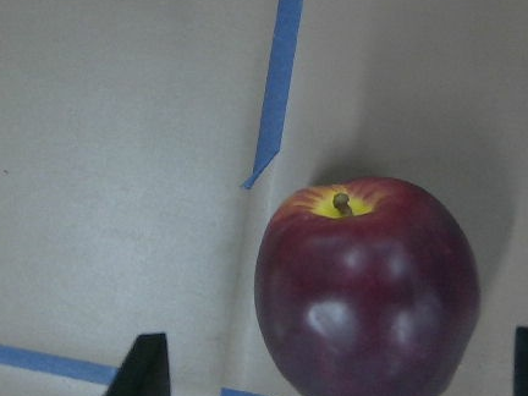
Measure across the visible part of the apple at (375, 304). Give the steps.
Physical span ≈ 8.2 cm
Edge pixels: (256, 304), (479, 304)
Span in the image = 479 - 256 = 223 px
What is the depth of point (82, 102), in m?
0.25
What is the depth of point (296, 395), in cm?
25.6
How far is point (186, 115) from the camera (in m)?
0.24
